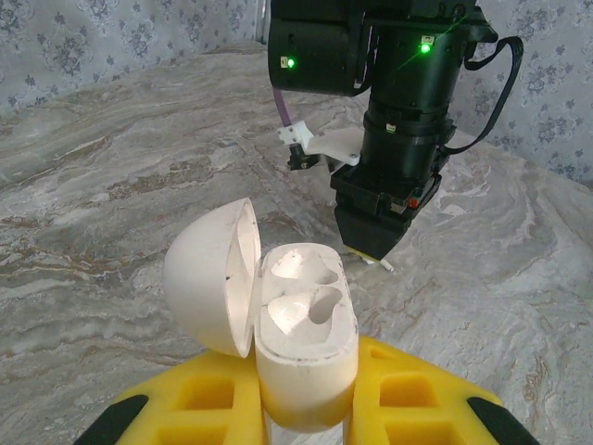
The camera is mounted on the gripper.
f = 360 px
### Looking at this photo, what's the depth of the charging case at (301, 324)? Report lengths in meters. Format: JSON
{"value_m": 0.074}

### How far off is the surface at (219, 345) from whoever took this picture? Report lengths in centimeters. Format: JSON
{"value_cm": 6.5}

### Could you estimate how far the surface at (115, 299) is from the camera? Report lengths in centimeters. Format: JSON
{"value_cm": 28.8}

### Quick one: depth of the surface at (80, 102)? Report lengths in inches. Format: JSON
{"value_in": 18.6}

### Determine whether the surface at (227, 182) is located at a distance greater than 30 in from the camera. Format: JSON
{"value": false}

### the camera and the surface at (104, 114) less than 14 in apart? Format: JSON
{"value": false}

